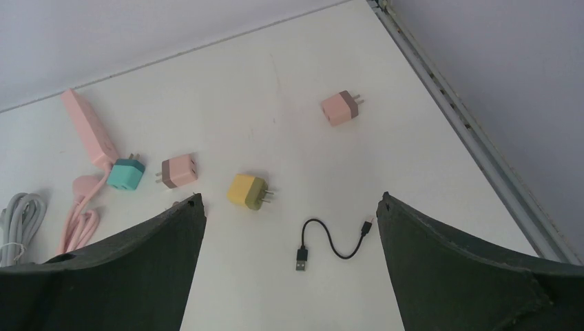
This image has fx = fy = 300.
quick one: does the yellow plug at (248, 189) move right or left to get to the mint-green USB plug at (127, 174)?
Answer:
left
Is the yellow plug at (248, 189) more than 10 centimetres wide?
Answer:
no
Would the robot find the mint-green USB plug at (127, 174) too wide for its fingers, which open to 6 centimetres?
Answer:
no
